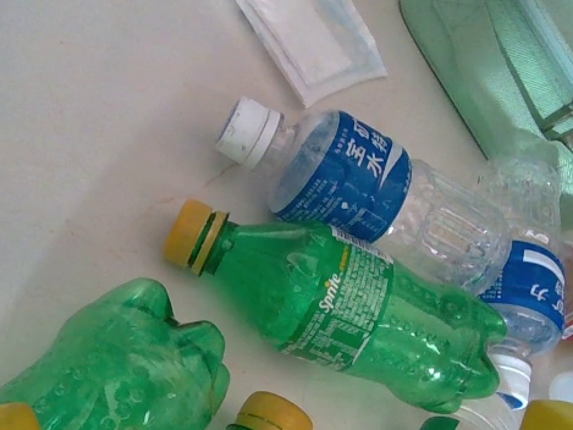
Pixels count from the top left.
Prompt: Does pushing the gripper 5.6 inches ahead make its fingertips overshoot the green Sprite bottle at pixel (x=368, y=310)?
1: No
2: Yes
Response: 2

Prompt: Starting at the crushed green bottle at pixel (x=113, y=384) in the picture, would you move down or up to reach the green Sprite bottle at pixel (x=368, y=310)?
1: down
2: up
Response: 2

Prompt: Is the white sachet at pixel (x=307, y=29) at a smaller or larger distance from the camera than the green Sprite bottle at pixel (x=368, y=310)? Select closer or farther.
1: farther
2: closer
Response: 1

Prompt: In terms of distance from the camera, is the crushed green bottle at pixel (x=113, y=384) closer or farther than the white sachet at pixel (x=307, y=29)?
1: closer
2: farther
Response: 1

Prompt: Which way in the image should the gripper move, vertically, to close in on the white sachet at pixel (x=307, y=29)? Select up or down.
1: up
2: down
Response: 1

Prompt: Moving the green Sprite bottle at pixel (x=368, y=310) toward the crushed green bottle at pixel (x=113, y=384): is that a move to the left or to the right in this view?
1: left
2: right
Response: 1

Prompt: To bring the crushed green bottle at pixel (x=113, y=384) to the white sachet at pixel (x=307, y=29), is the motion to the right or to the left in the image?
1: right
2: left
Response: 1

